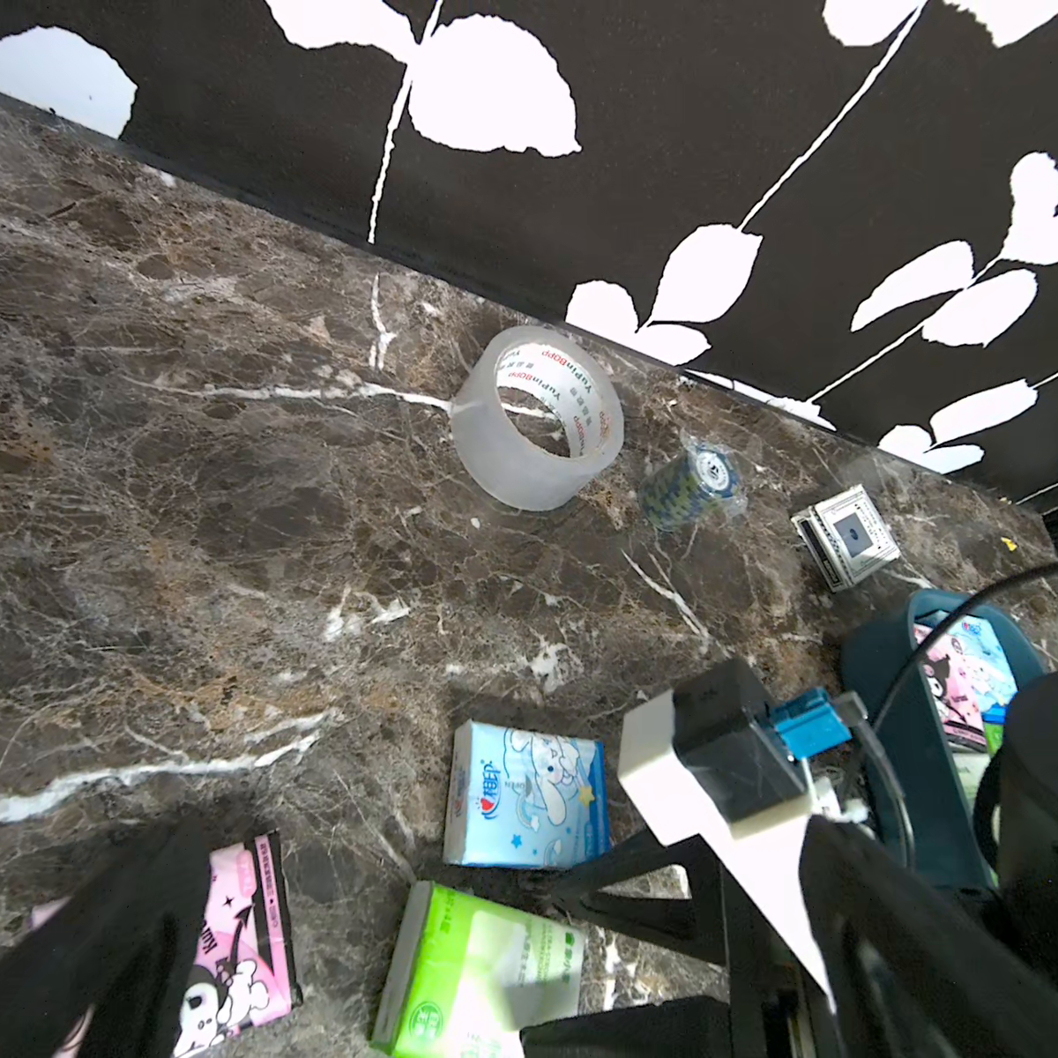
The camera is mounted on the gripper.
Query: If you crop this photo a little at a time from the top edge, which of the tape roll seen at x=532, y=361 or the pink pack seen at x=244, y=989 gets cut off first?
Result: the tape roll
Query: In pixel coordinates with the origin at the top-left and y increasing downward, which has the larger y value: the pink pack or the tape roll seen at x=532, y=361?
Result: the pink pack
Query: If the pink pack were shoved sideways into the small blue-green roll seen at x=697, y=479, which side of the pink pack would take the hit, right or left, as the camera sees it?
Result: right
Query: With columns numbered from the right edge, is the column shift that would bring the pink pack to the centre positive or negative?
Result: negative
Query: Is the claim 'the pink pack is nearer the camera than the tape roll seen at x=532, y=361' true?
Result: yes
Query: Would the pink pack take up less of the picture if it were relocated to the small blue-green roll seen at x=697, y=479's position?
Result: yes
